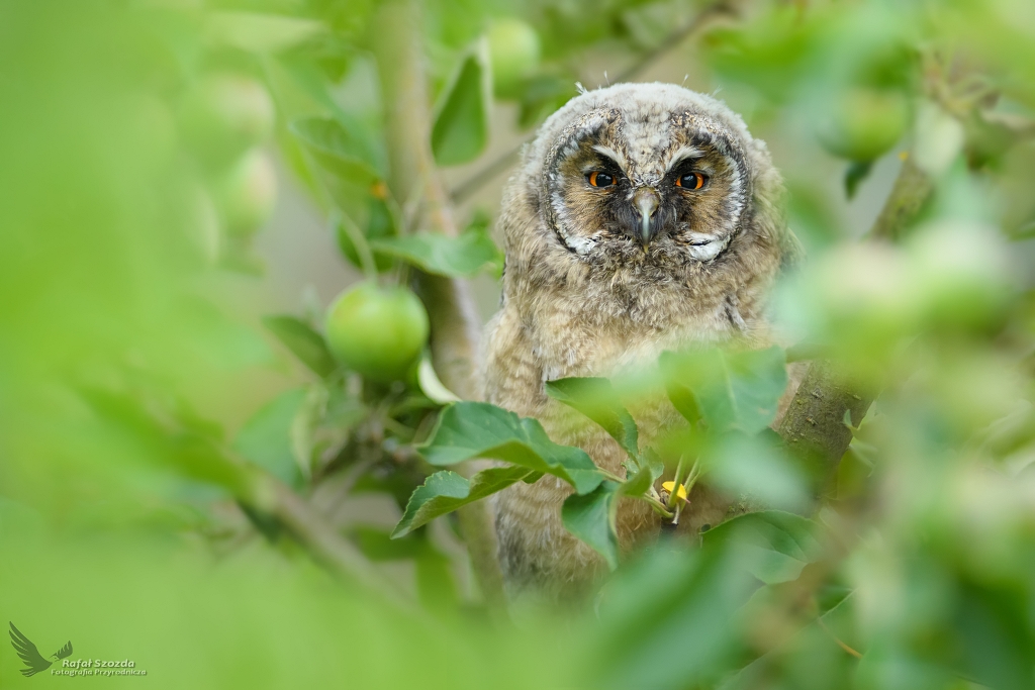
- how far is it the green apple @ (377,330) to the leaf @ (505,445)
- 20.0 cm
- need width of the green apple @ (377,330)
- 4.2 cm
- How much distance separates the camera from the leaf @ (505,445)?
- 48.8 cm
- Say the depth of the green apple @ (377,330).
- 67.4 cm
